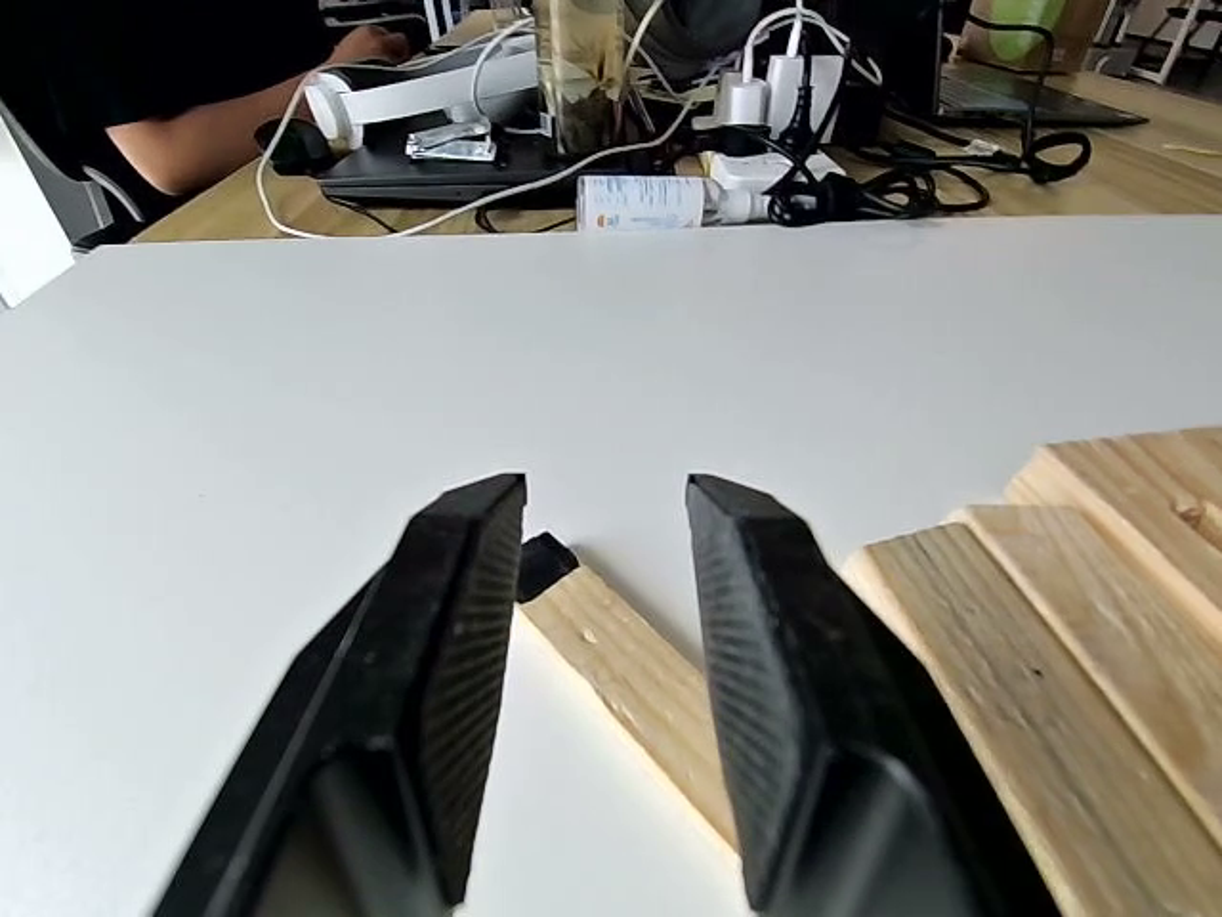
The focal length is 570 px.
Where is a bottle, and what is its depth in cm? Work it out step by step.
Location: (569, 81)
Edges: (539, 79), (623, 79)
Size in pixels = 623 - 539 = 84 px
Actual size ≈ 6.5 cm
Distance from the camera = focal length * actual size / size in pixels = 570 * 6.5 / 84 = 44.1 cm
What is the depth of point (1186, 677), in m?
0.133
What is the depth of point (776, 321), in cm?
30.9
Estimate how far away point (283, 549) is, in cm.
20.0
